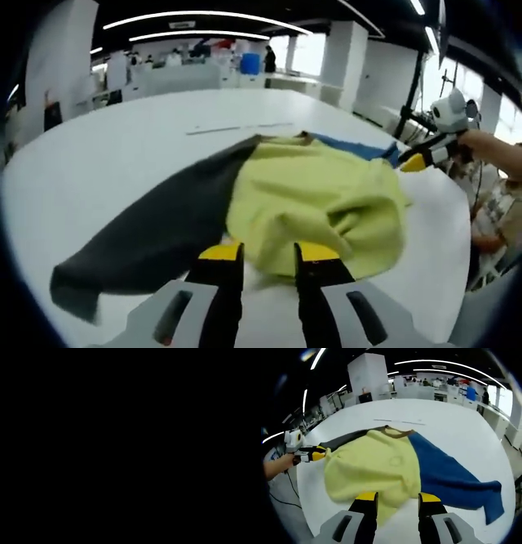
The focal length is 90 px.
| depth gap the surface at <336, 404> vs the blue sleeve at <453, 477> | 3.691 m |
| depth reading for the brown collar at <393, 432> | 0.302 m |
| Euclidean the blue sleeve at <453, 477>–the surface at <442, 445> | 0.111 m |
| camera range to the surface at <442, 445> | 0.234 m |
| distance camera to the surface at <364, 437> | 0.310 m |
